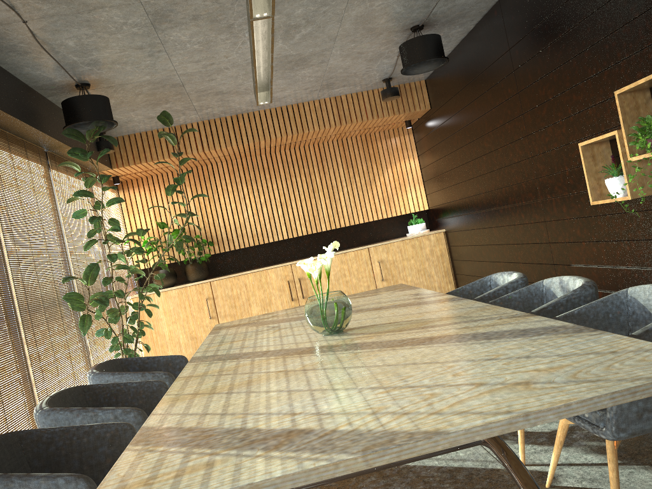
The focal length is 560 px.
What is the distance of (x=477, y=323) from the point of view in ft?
9.26

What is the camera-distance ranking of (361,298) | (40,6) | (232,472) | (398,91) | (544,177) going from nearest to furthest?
1. (232,472)
2. (40,6)
3. (361,298)
4. (544,177)
5. (398,91)

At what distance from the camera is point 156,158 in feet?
25.9

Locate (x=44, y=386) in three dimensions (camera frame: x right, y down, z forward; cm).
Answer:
(-243, 123, 488)

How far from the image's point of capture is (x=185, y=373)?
3.13 meters

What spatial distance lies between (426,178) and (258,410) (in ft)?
24.8

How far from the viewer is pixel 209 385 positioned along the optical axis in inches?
106

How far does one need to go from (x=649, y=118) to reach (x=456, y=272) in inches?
210

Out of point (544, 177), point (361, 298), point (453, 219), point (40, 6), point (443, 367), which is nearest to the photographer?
point (443, 367)

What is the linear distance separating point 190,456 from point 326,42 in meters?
4.97

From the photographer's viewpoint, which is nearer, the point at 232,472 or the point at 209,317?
the point at 232,472

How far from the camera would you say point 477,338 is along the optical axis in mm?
2489

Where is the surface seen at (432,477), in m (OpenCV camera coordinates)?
(0.62, 1.37, 3.31)

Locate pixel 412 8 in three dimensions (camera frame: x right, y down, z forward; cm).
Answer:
(83, -227, 542)

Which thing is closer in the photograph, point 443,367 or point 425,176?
point 443,367

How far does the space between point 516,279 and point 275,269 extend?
4889 mm

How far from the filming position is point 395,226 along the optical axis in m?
9.59

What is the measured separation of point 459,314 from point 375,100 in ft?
18.5

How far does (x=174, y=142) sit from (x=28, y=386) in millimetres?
3021

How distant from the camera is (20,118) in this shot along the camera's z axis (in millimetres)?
4954

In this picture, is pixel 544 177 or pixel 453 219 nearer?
pixel 544 177

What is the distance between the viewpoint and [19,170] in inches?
210

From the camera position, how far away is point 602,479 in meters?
2.89
